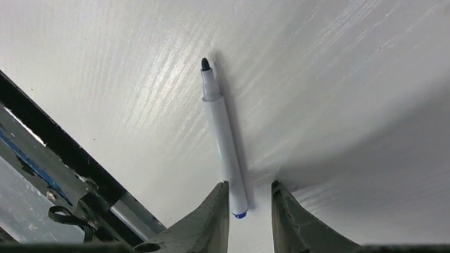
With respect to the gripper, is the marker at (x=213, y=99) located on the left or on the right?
left
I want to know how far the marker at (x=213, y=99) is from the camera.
0.132 meters
